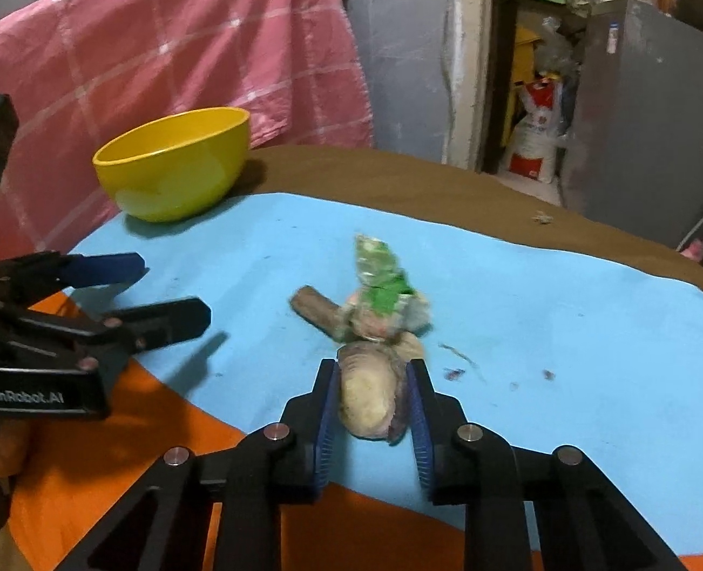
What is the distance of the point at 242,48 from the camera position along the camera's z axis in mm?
315

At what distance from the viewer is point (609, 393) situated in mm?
103

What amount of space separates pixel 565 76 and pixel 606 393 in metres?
1.522

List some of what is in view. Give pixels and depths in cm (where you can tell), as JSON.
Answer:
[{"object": "pale rounded scrap", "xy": [369, 400], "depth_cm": 11.0}, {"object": "yellow bowl", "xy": [176, 165], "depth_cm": 18.8}, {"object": "grey fridge", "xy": [657, 107]}, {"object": "pink checked cloth", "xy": [182, 42], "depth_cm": 25.0}, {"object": "brown stub", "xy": [313, 301], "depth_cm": 15.5}, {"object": "crumpled green-and-white wrapper", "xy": [382, 279], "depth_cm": 13.4}]

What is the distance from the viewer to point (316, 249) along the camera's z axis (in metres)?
0.189

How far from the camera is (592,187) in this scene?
2.549 ft

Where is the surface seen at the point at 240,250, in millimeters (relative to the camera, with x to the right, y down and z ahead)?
(-68, -21, 195)

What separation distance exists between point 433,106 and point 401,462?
607mm

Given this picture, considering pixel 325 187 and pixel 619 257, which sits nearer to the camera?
pixel 619 257

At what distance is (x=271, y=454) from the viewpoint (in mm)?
69

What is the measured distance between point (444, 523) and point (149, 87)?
0.402m

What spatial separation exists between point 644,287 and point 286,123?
428 millimetres

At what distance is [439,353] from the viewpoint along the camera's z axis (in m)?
0.142

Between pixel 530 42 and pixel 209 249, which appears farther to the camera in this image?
pixel 530 42

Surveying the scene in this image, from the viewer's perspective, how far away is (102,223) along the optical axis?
264 mm

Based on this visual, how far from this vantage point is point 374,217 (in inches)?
7.89

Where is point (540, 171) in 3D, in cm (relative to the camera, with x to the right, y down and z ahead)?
(84.6, -51.5, 125.3)

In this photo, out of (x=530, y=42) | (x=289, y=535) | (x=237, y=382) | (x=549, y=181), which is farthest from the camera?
(x=549, y=181)
